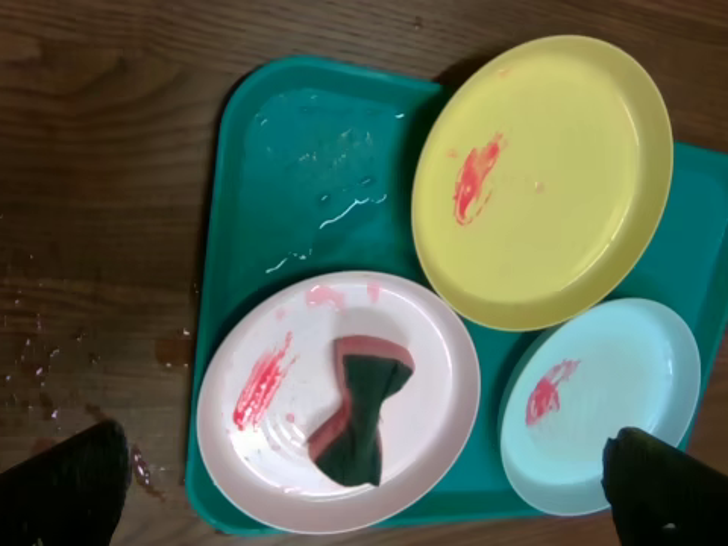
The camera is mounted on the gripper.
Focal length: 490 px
Which side would I find the white plate near <338, 305> on relative to my fingers, left or right?
Left

Does the TCP fall short of the white plate near <338, 305> after 0.1 meters along its heading? True or false?
True

